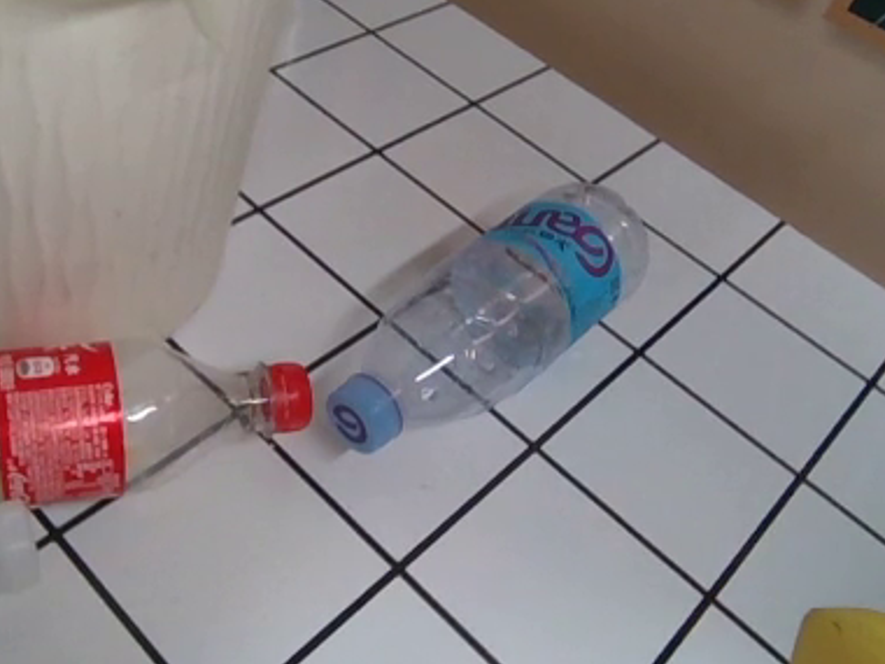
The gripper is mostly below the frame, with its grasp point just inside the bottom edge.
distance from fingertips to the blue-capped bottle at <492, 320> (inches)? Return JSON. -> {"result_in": 13.3}
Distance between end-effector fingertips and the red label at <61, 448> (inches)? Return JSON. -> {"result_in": 10.3}
